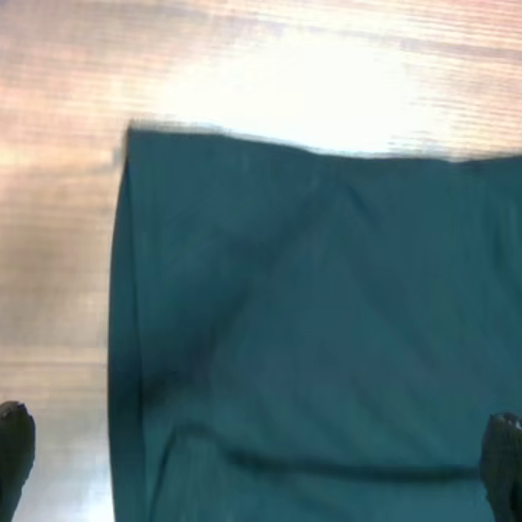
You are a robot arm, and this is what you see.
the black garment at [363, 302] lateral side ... Right.
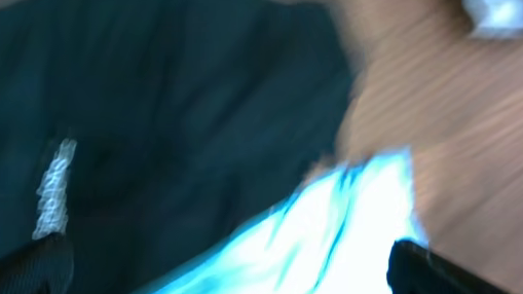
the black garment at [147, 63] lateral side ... Left.
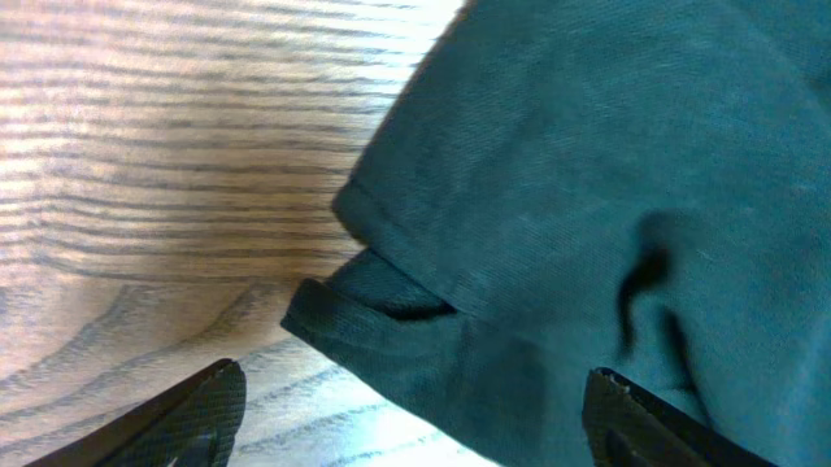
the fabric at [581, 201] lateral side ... Right.
